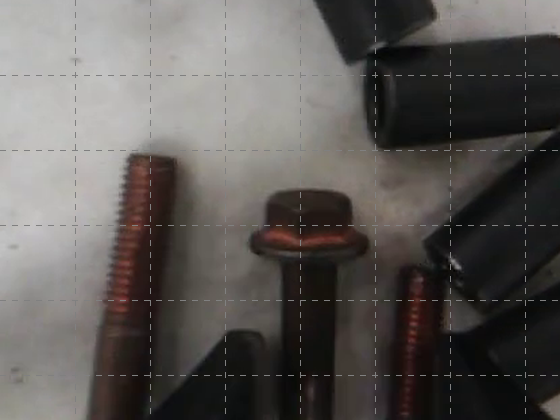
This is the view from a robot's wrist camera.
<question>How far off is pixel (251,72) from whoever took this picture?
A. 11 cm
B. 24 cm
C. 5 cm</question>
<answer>A</answer>
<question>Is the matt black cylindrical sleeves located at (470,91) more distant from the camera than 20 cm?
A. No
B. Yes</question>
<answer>A</answer>
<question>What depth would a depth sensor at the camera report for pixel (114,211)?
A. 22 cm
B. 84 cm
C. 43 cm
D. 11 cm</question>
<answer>D</answer>
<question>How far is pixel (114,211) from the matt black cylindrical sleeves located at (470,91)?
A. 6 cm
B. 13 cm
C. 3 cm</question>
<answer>A</answer>
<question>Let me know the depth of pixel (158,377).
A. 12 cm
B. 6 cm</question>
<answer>A</answer>
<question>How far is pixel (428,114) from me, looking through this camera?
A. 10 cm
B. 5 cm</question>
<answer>A</answer>
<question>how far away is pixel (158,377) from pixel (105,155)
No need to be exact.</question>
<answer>4 cm.</answer>
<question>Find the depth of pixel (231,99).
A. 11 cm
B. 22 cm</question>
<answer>A</answer>
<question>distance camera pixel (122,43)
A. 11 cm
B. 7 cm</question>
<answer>A</answer>
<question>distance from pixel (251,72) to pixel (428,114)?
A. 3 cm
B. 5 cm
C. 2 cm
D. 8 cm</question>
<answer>A</answer>
